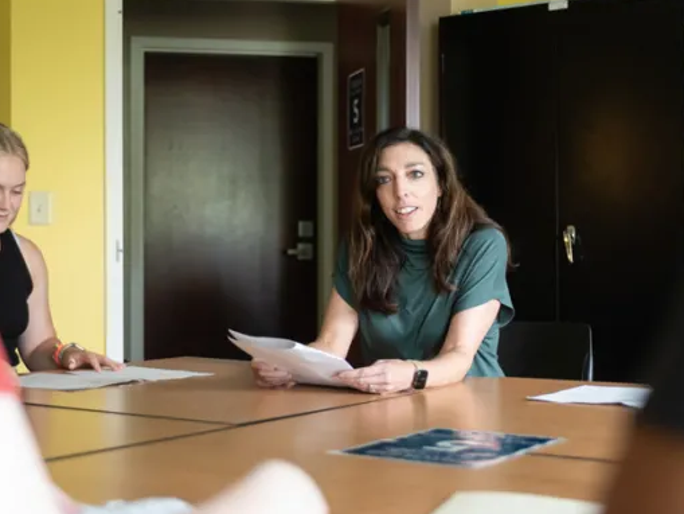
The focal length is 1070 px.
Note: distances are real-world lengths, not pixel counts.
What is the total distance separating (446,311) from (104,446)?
4.25ft

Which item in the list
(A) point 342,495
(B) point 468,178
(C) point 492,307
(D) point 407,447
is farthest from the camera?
(B) point 468,178

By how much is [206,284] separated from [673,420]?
6.06 m

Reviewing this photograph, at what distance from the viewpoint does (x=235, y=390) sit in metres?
2.13

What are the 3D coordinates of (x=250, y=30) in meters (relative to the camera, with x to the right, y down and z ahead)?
(-0.52, -1.29, 6.14)

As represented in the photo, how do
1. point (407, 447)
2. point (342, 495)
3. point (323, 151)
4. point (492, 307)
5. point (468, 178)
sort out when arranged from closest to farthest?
point (342, 495), point (407, 447), point (492, 307), point (468, 178), point (323, 151)

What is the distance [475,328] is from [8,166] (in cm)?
129

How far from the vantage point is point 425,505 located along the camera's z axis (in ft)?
3.62

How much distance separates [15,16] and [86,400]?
3248mm

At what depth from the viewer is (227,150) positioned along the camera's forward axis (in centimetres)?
619

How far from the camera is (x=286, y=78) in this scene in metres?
6.16

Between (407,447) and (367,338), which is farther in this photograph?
(367,338)

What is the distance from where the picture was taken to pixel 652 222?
151 inches

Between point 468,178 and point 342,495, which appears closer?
point 342,495

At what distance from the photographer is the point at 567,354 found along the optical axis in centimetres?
275

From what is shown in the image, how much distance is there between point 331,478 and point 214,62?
17.0 feet

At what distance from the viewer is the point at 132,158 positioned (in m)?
6.18

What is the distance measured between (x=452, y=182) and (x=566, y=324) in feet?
1.58

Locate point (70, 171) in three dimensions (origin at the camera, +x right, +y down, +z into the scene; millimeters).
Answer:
(-1216, -383, 4836)

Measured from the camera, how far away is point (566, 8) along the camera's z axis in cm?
401

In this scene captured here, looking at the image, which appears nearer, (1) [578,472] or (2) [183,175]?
(1) [578,472]

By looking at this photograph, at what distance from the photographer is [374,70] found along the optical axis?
4509mm

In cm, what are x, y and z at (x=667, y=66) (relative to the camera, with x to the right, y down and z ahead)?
(116, -68, 381)
